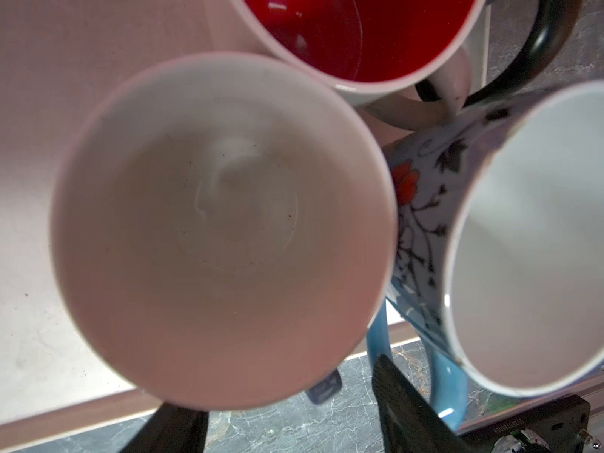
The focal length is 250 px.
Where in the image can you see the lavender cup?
(224,219)

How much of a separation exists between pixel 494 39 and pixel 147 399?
30.9 cm

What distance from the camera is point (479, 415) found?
0.796 ft

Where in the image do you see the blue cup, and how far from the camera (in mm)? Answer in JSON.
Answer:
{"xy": [553, 235], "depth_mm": 99}

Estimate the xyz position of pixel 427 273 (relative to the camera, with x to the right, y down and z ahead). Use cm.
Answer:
(3.1, 1.1, 6.6)

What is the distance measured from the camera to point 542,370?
82mm

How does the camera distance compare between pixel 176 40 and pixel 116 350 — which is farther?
pixel 176 40

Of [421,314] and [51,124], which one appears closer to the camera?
[421,314]

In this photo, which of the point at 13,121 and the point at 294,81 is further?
the point at 13,121

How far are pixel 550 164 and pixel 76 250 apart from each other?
14.6 centimetres

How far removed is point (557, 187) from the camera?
94 millimetres

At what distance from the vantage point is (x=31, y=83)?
110 millimetres

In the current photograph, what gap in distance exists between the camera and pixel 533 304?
96 mm

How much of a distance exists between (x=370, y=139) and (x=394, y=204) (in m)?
0.018

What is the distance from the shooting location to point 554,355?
84 millimetres

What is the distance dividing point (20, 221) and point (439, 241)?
0.178 metres

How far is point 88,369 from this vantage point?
0.139 meters

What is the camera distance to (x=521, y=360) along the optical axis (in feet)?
0.273

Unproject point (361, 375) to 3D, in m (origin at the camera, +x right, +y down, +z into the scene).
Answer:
(0.045, 0.107, 0.197)
